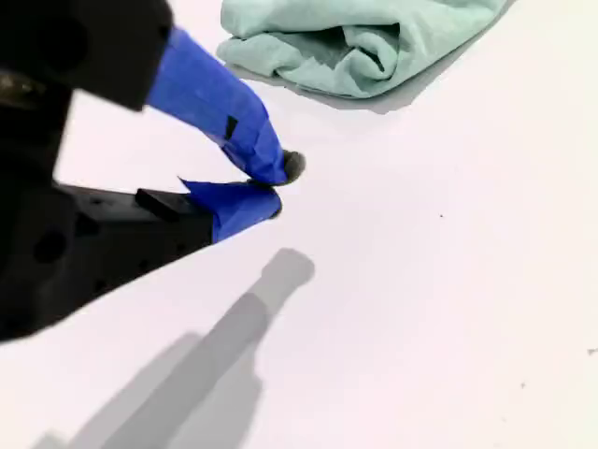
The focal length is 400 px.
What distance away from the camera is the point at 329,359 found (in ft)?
0.404

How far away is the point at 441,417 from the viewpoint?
3.98 inches

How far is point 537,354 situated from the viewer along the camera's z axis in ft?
0.338

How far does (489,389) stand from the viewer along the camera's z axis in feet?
0.335

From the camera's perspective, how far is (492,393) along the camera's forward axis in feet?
0.333

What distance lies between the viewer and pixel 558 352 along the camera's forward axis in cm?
10.2

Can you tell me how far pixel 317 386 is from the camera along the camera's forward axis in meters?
0.118
